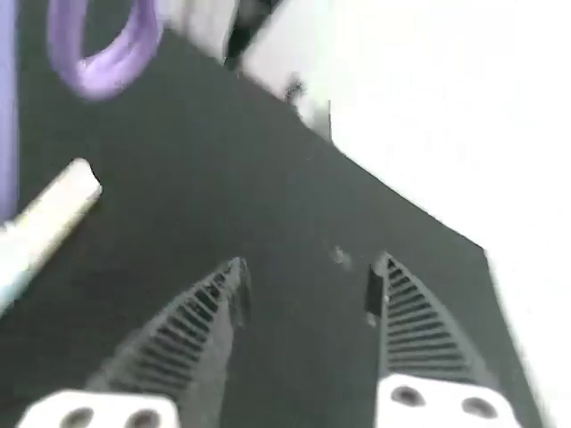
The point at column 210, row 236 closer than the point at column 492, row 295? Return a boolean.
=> true
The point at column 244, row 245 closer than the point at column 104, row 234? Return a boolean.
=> false
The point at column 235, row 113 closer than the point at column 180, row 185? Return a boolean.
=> false
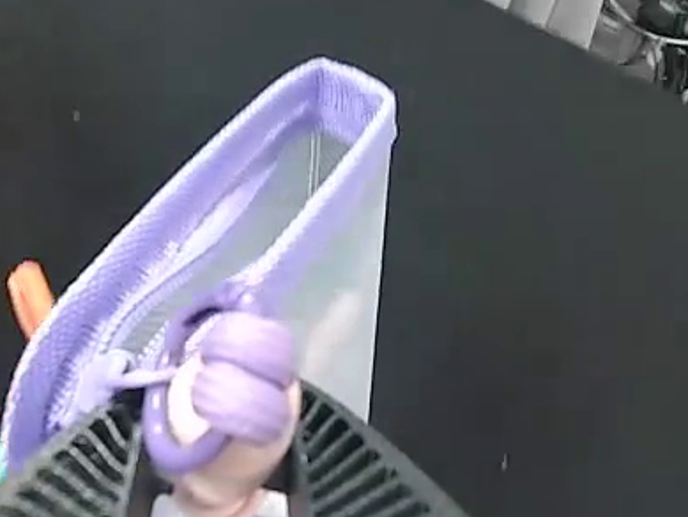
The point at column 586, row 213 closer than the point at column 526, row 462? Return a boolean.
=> false
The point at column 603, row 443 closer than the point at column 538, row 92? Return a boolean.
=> true
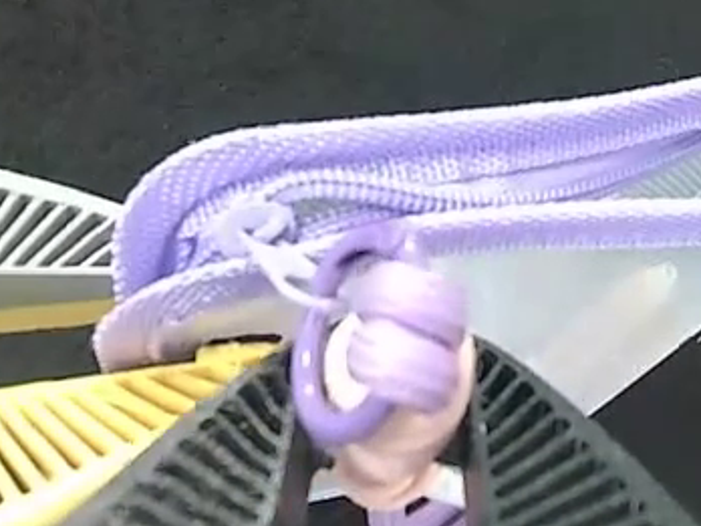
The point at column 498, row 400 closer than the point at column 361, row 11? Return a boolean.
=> true
